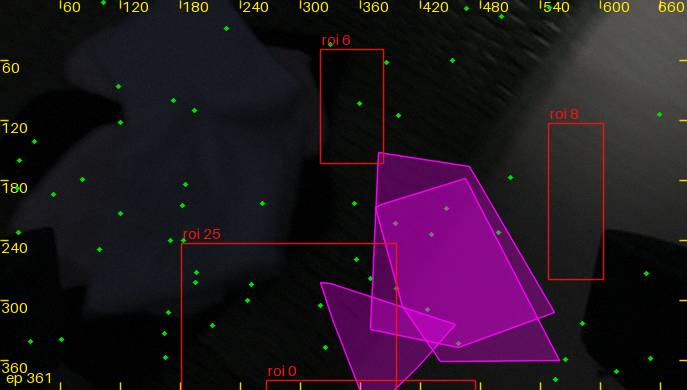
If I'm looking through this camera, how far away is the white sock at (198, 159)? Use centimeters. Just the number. 24.4
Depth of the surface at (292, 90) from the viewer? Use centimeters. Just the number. 26.9
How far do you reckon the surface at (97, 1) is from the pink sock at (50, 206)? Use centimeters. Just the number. 16.2
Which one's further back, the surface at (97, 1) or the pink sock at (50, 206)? surface at (97, 1)
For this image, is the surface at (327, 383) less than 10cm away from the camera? No.
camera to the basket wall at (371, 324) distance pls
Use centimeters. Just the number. 16.6
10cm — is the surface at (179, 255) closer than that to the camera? No.
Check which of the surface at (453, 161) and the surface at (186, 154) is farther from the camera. surface at (453, 161)
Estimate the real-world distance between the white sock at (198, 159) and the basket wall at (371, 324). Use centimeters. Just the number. 12.2
